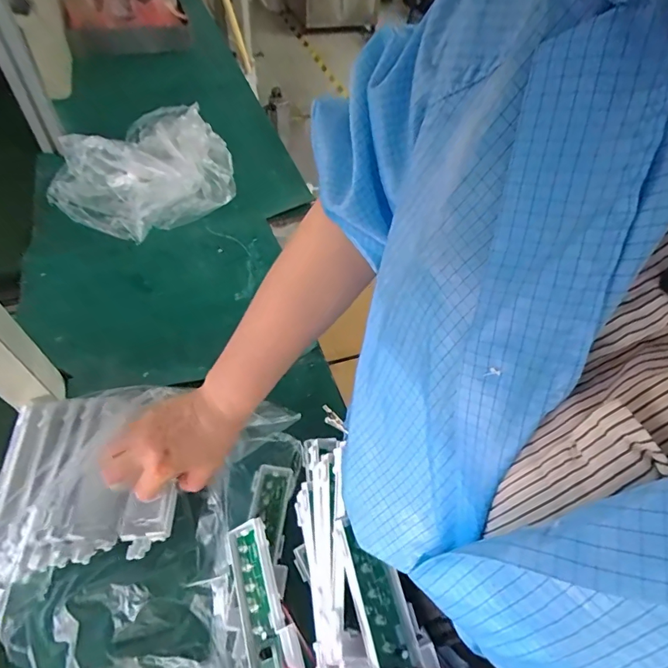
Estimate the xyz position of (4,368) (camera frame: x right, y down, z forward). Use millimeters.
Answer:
(-306, 32, 406)

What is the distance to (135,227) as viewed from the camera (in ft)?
2.210

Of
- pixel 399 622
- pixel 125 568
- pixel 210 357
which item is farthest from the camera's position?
pixel 210 357

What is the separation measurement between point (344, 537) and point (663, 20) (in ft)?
1.002

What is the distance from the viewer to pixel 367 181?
279mm

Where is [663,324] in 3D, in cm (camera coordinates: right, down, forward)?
(10.5, -0.3, 13.9)

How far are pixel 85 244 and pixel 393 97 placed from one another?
569mm

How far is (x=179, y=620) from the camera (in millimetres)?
376

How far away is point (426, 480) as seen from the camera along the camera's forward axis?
9.39 inches

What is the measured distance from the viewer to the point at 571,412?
0.151m

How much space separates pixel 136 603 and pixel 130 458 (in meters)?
0.123

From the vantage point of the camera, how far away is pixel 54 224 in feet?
2.232

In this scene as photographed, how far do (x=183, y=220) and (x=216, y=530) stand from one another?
0.486m

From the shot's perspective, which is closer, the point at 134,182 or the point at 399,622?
the point at 399,622

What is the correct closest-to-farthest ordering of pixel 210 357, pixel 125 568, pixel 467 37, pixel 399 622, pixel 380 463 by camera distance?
1. pixel 467 37
2. pixel 380 463
3. pixel 399 622
4. pixel 125 568
5. pixel 210 357

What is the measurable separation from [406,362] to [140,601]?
1.085ft

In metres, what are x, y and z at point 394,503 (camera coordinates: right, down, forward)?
(0.036, 0.100, 0.259)

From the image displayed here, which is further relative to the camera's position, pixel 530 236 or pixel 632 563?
pixel 530 236

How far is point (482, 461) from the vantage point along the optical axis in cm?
17.8

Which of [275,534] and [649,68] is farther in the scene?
[275,534]

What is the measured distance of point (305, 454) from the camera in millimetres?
459

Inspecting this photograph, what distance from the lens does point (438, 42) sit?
22.4cm

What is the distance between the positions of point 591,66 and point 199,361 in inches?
18.80
